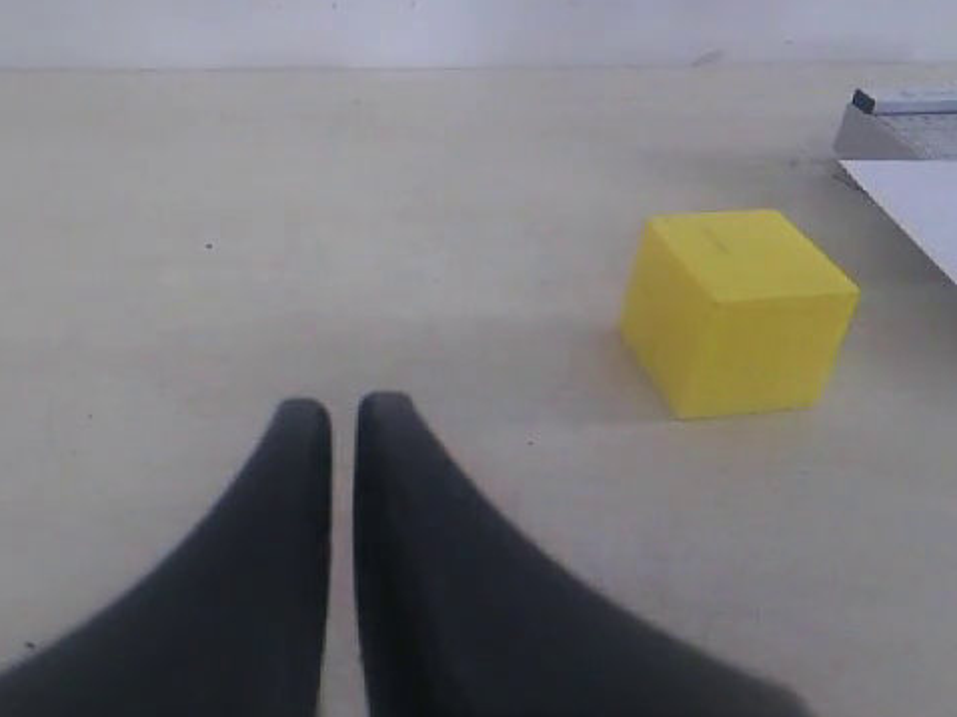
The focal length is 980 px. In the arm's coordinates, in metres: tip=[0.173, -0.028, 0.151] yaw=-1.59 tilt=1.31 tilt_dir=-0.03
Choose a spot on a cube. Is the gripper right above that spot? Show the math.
Cube: at (737, 307)
Spot straight below the gripper: below the image
Offset right in the image ~ 0.151 m
Offset up in the image ~ 0.203 m
Image right, in the arm's axes = (cos(yaw), sin(yaw)) = (cos(-1.59), sin(-1.59)) = (-0.019, -1.000)
Image up, in the arm's axes = (-sin(yaw), cos(yaw)) = (1.000, -0.019)
Move = offset right * image right + offset up * image up = 0.151 * (-0.019, -1.000) + 0.203 * (1.000, -0.019) = (0.200, -0.155) m
Goal = tip + move = (0.173, -0.028) + (0.200, -0.155) = (0.373, -0.183) m
Distance to move = sqrt(0.200**2 + (-0.155)**2) = 0.253 m
Lined up (within 0.02 m)? 0.253 >= 0.02, so no
